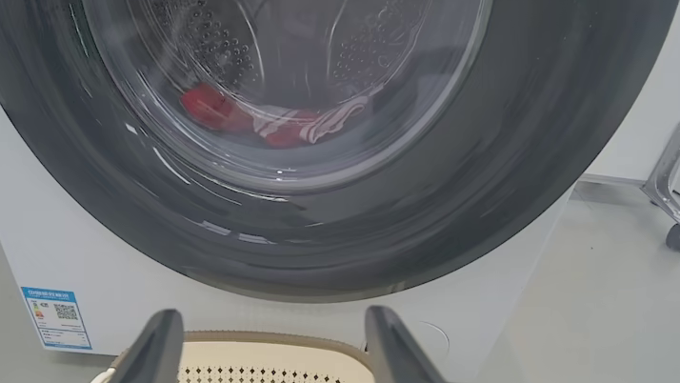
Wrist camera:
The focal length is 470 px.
What distance is the spot at (617,96) from the camera at in cm?

32.6

What depth would a depth sensor at the camera report for the spot at (496,149) in cm?

40.4

How far back from the lens is the clothes near (277,120) in cm?

48.8

Is the spot at (170,143) less than 70 cm away from where the picture was taken?

Yes.

Determine the distance from the spot at (170,143) to the clothes near (277,120). (Unit: cm)

11.6

Is the spot at (630,183) nearer than 51 cm to the camera or not?

No.

Please tell me the depth of the spot at (301,272) as seen from the camera. (Unit: cm)

43.2

which is nearer, the spot at (106,184) or the spot at (246,108)

spot at (106,184)

